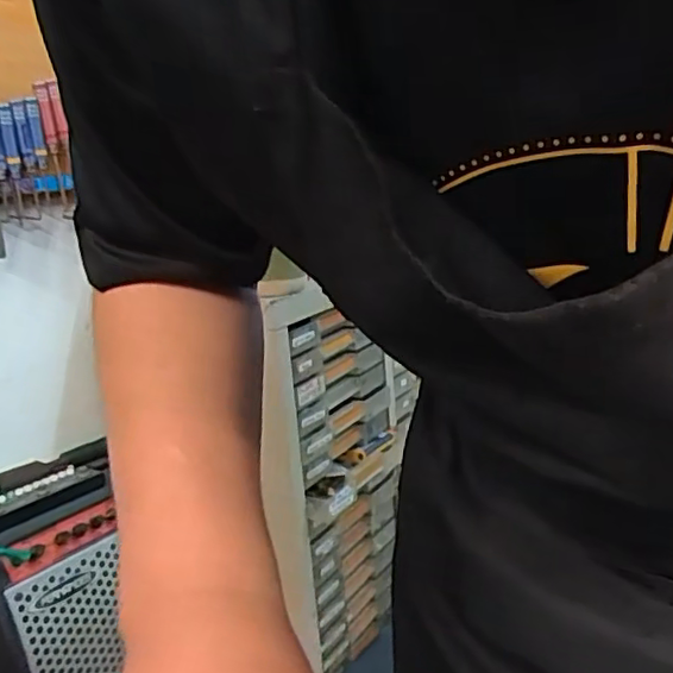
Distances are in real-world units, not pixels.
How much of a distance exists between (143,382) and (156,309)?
47 millimetres

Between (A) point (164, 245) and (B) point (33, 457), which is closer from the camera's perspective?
(A) point (164, 245)

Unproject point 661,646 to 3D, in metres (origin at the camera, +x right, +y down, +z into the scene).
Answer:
(0.173, 0.165, 0.382)

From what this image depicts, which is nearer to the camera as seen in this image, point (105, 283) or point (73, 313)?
point (105, 283)

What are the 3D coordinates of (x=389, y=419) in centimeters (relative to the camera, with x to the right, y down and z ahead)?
(8.1, 12.8, 108.2)

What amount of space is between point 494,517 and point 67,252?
0.724 m

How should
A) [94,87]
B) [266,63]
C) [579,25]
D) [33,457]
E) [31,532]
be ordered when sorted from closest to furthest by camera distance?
1. [579,25]
2. [266,63]
3. [94,87]
4. [31,532]
5. [33,457]

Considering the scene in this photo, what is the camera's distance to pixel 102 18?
0.878ft

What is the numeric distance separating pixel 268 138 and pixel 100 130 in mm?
119

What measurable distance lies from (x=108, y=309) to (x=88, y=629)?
0.602 metres

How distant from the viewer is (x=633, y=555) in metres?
0.398

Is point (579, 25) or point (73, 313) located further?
point (73, 313)

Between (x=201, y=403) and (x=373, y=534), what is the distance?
2.669ft

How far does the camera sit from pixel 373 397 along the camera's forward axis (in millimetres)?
1041

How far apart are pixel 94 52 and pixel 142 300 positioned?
0.131 m

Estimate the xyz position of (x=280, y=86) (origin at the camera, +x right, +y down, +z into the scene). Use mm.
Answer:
(-19, -82, 224)

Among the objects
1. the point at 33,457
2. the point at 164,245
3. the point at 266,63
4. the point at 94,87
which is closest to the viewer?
the point at 266,63

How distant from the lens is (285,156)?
0.246m

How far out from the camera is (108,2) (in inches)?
10.16

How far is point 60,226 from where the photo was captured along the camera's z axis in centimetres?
92.6

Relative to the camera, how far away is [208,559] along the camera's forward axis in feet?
0.824

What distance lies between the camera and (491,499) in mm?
472

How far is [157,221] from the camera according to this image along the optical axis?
1.129ft
